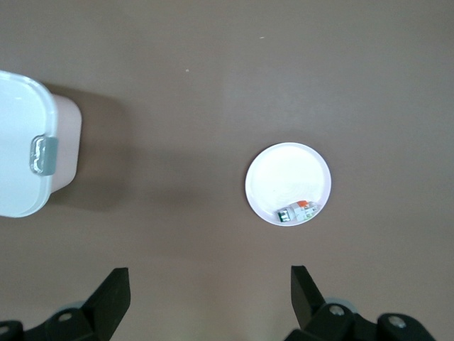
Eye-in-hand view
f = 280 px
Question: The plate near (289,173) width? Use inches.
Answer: Around 7.3 in, I'd say.

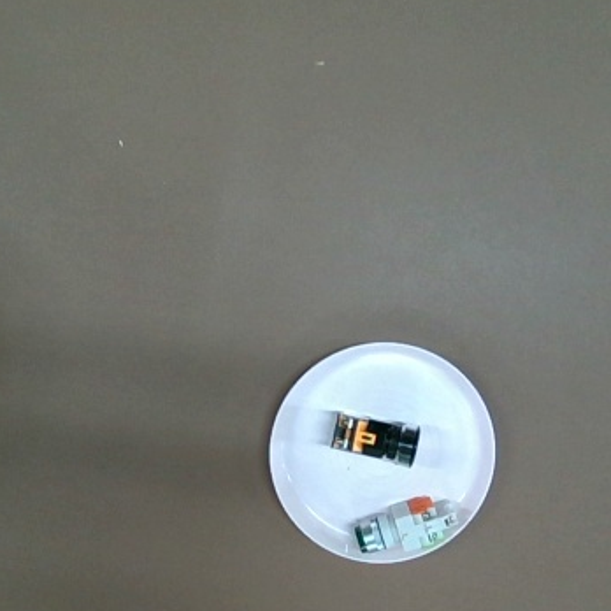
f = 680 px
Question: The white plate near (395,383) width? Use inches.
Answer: Around 7.3 in, I'd say.

